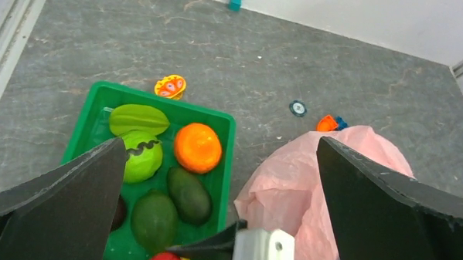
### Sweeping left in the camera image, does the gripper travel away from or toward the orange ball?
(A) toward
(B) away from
A

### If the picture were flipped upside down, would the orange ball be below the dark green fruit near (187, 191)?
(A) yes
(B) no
A

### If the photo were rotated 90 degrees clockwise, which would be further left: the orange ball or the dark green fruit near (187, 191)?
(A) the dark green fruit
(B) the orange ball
A

